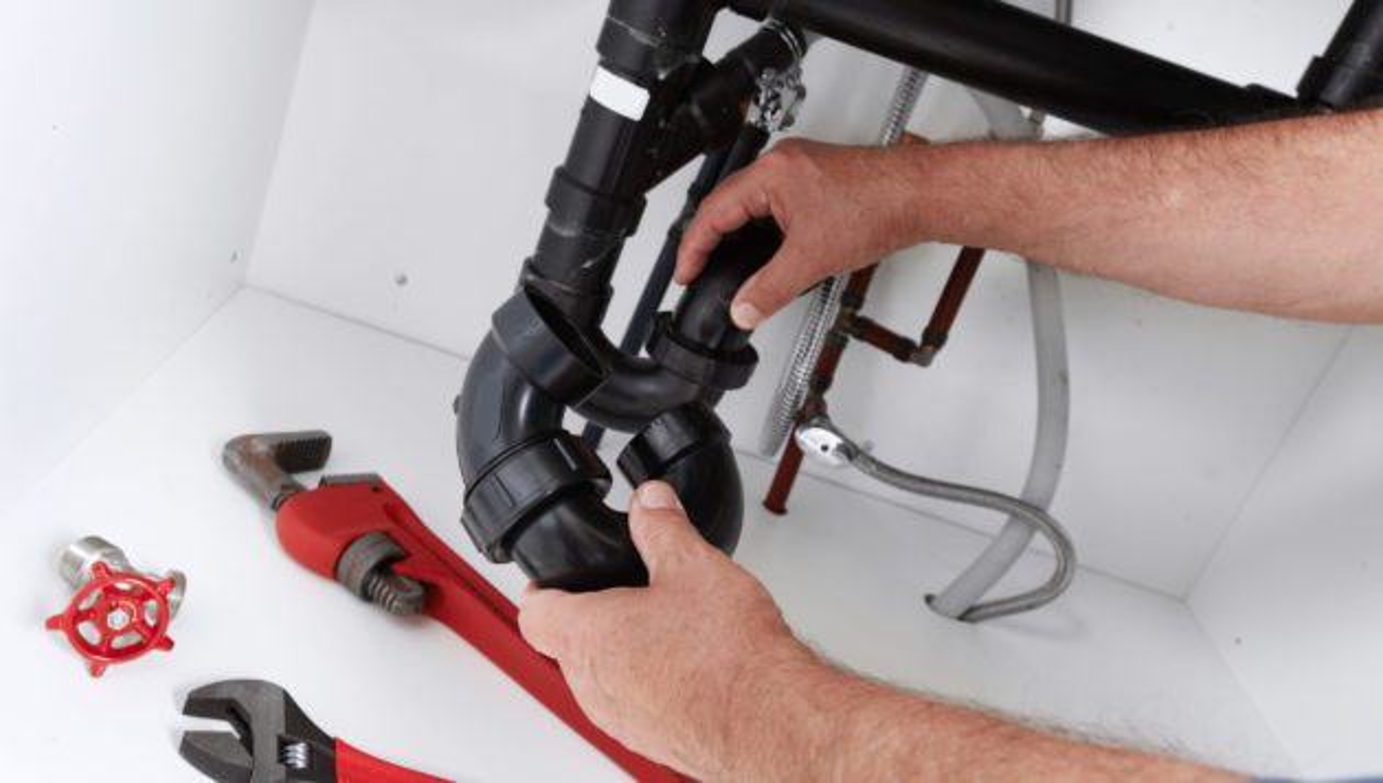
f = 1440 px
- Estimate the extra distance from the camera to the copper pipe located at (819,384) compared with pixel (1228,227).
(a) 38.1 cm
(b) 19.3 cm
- (b) 19.3 cm
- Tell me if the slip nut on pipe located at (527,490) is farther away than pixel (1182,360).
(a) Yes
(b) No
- (b) No
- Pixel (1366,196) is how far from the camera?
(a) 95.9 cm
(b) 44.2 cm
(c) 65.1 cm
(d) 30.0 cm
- (c) 65.1 cm
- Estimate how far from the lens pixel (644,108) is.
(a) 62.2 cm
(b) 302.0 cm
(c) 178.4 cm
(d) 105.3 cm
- (a) 62.2 cm
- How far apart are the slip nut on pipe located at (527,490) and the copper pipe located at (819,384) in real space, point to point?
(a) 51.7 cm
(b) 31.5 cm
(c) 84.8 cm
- (b) 31.5 cm
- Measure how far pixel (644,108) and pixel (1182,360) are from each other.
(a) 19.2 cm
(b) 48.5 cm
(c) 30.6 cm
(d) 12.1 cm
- (b) 48.5 cm
